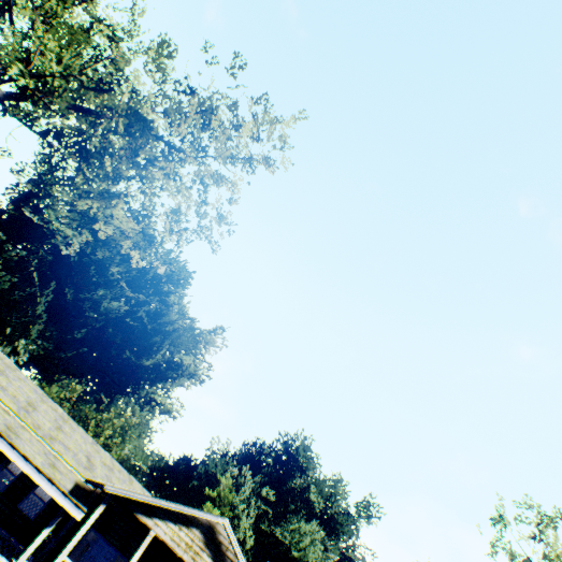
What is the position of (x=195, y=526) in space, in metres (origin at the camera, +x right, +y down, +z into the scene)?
(-4.06, 11.43, 15.89)

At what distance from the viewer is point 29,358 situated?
43.0 metres

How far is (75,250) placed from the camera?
40564mm

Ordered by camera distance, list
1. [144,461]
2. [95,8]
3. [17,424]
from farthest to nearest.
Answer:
1. [144,461]
2. [17,424]
3. [95,8]

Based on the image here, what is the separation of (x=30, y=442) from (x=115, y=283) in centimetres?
3111

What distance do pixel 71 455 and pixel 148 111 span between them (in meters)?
17.5

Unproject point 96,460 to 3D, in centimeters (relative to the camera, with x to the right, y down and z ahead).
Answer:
(-1118, 1081, 2004)

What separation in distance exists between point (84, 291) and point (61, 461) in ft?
102

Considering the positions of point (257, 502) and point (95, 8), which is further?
point (257, 502)

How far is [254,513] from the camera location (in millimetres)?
43413

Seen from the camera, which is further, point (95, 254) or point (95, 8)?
point (95, 254)

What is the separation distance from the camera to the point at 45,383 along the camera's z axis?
221 feet

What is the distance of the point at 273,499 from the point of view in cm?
4656

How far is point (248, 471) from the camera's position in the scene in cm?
5079

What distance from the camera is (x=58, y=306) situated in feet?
136

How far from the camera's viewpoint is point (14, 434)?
1390 cm

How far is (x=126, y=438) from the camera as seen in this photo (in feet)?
240

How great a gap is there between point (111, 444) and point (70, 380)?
15729 millimetres

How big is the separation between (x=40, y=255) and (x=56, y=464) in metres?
31.2

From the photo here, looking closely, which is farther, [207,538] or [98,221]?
[98,221]

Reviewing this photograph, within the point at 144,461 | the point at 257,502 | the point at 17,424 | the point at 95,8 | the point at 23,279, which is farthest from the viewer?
the point at 144,461

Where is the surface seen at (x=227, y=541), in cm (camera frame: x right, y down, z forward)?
(-264, 1254, 1655)

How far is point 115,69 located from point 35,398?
18808mm
